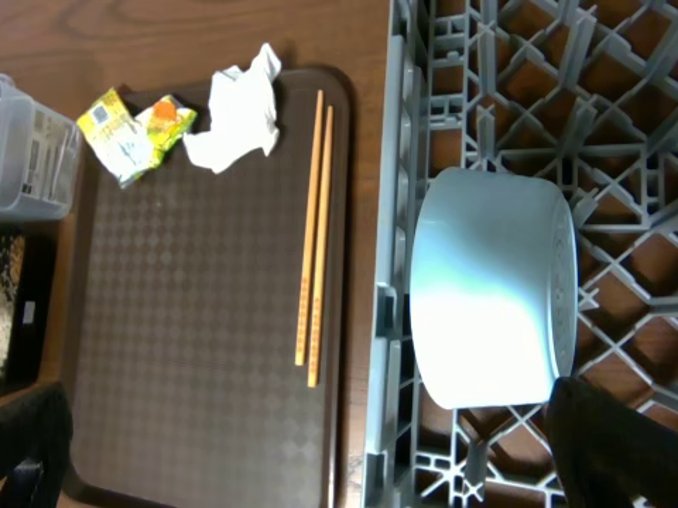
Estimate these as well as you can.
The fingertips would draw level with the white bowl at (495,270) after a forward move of 0.08 meters.
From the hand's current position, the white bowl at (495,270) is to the right.
